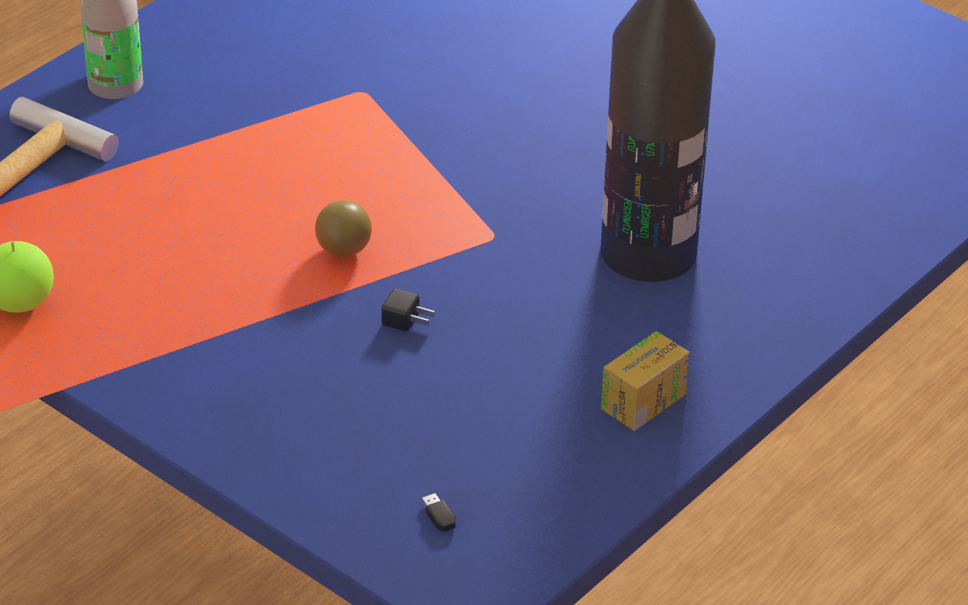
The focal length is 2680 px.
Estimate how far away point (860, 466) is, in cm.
359.4
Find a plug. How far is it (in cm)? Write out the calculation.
Position in the image: (403, 310)
Endpoints: (402, 330), (413, 293)
Size in pixels = √((413 − 402)² + (330 − 293)²) = 39 px
Real size ≈ 3.3 cm
Distance from the camera = focal length × real size / size in pixels = 2680 × 3.3 / 39 = 226.8 cm
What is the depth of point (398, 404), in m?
2.271
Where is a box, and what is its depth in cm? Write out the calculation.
Position in the image: (645, 380)
Endpoints: (603, 410), (687, 350)
Size in pixels = √((687 − 603)² + (410 − 350)²) = 103 px
Real size ≈ 8.7 cm
Distance from the camera = focal length × real size / size in pixels = 2680 × 8.7 / 103 = 226.4 cm
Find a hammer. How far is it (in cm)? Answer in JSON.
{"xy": [50, 140], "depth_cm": 250.9}
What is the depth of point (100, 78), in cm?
258.5
